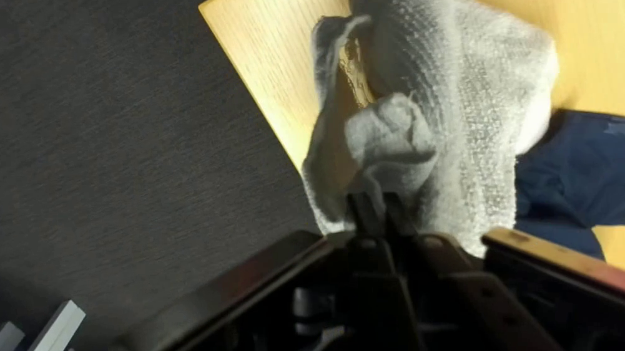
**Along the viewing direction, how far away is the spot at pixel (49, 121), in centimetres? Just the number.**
150.2

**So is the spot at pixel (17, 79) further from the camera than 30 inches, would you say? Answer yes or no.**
yes

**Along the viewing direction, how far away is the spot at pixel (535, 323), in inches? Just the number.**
3.5

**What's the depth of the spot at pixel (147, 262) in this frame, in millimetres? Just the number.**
1808

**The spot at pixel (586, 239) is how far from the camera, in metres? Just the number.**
0.544

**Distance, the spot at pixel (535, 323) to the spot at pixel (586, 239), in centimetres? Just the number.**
53.5

